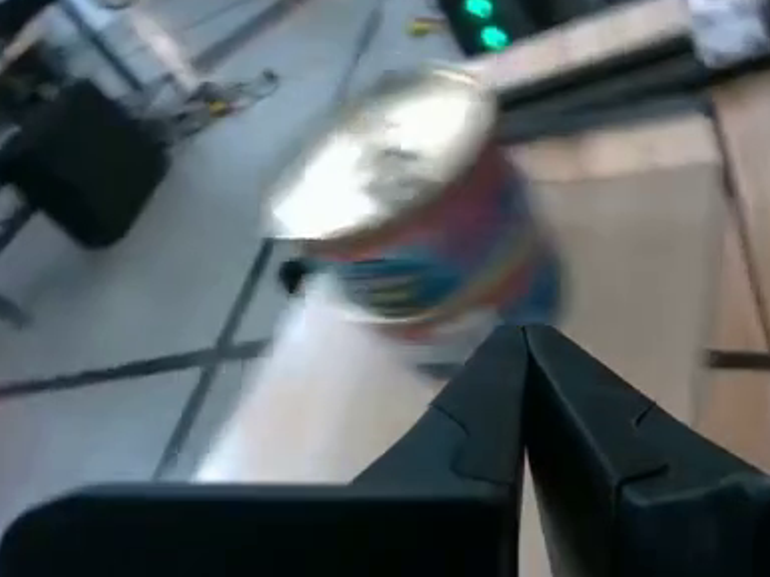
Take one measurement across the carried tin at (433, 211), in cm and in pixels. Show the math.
Physical size ≈ 7.2 cm
Opposite edges: (315, 257), (520, 178)
Size in pixels = √((520 − 315)² + (257 − 178)²) = 220 px
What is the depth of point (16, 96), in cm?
310.3
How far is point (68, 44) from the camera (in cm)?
365.0
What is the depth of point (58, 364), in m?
2.470
